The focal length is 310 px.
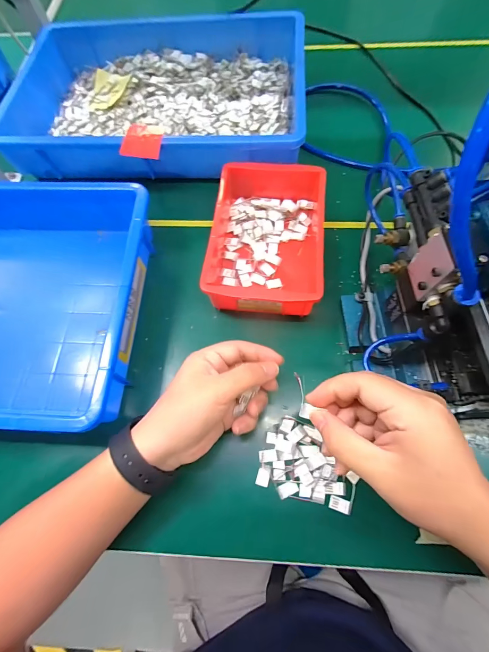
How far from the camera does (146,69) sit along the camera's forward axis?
0.500 meters

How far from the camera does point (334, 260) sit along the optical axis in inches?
16.21

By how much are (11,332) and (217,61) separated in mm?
552

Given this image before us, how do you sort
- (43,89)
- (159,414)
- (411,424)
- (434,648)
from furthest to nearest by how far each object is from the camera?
(43,89) > (434,648) > (159,414) > (411,424)

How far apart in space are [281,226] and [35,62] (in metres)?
0.456

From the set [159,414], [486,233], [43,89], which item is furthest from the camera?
[43,89]

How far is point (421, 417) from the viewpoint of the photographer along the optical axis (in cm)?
18.4

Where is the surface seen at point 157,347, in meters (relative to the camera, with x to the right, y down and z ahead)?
(-0.107, 0.026, 0.376)

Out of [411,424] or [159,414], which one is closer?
[411,424]

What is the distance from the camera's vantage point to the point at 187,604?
1.381 ft

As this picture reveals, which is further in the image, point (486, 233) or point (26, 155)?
point (26, 155)

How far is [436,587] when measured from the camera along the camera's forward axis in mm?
403

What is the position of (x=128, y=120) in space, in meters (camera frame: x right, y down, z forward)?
(-0.180, -0.319, 0.475)

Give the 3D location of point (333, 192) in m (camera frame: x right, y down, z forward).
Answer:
(0.131, -0.197, 0.449)

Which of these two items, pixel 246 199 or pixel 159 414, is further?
pixel 246 199

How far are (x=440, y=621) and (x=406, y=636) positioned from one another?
0.047 m

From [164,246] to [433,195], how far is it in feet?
1.040

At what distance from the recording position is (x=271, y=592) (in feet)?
1.336

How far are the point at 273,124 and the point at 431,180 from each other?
29.7cm

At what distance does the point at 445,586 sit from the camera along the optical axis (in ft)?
1.307

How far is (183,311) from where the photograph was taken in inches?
15.38

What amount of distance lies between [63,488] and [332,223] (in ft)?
1.404

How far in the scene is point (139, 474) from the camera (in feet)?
0.805
